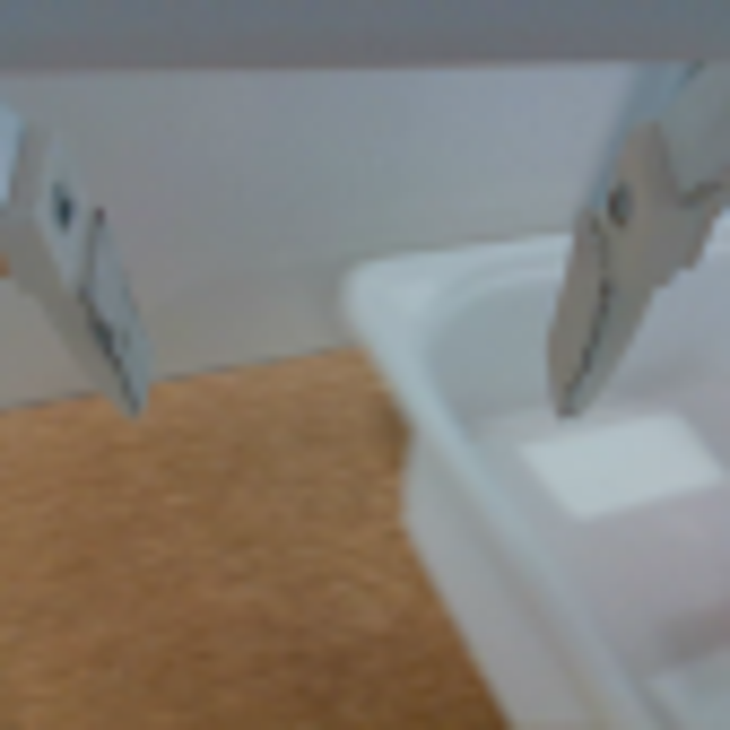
So how far away from us is the surface at x=21, y=421 in this picture?
A: 11 cm
B: 43 cm
C: 22 cm
Answer: B
So how far away from us is the surface at x=438, y=378 in this picture?
A: 82 cm
B: 43 cm
Answer: B
So how far away from us is the surface at x=699, y=473 in this picture?
A: 46 cm
B: 79 cm
Answer: A
So how far away from us is the surface at x=108, y=456 in this picture?
A: 83 cm
B: 42 cm
Answer: B
So how far away from us is the surface at x=126, y=534 in this picture?
A: 39 cm
B: 23 cm
Answer: A
So how far away from us is the surface at x=247, y=343 in this picture?
A: 24 cm
B: 48 cm
Answer: B
What's the range from the camera to the surface at x=595, y=178?
A: 51 cm
B: 91 cm
Answer: A
